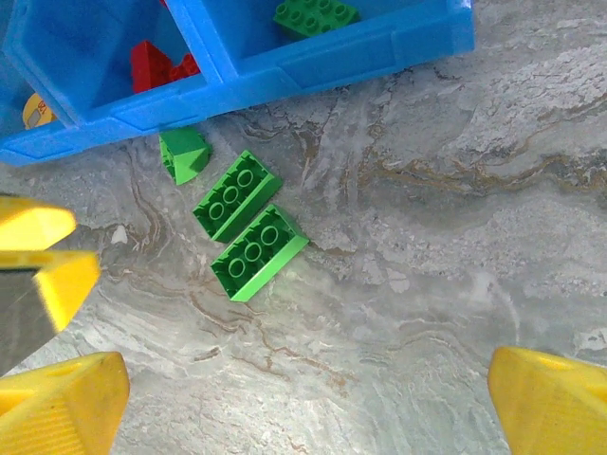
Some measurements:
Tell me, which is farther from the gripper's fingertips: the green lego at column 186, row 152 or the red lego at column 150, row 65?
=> the red lego
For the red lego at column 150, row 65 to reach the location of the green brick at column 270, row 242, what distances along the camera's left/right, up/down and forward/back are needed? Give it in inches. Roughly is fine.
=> right 4 inches, down 6 inches and back 3 inches
